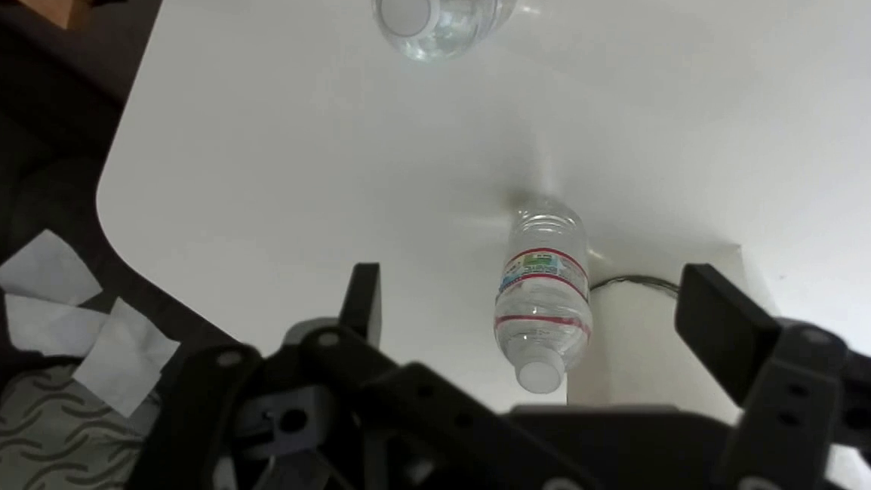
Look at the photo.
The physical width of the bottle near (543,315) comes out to 5.9 cm.
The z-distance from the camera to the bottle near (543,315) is 34.9 cm.
